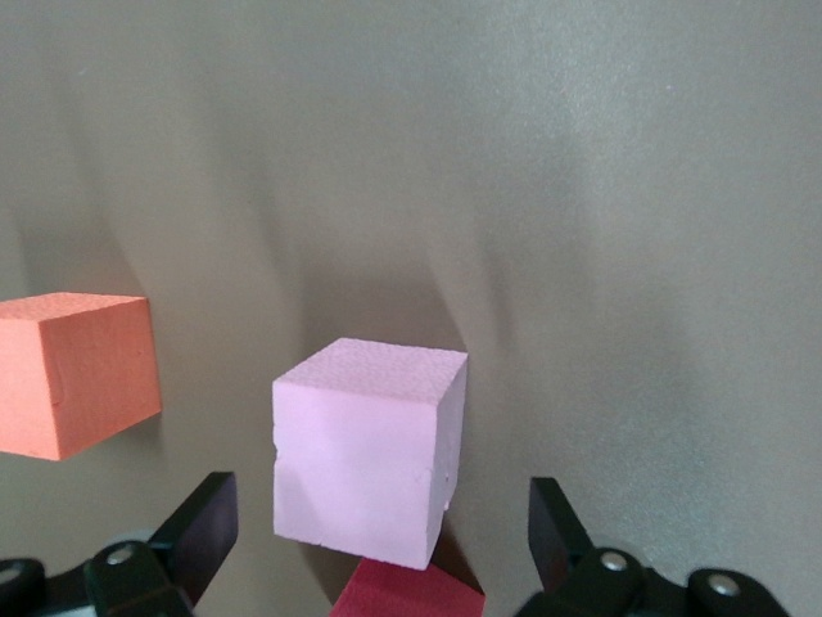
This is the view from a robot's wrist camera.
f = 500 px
- To crop away whatever lies beyond the orange cube located at (78, 363), on the side opposite the pink block located at (369, 411), which edge of the image would you trim, left or right?
- left
- Pushing the orange cube located at (78, 363) in a straight line until it touches the pink block located at (369, 411): which way does the orange cube located at (78, 363) travel in the camera's view, left or right?
- right
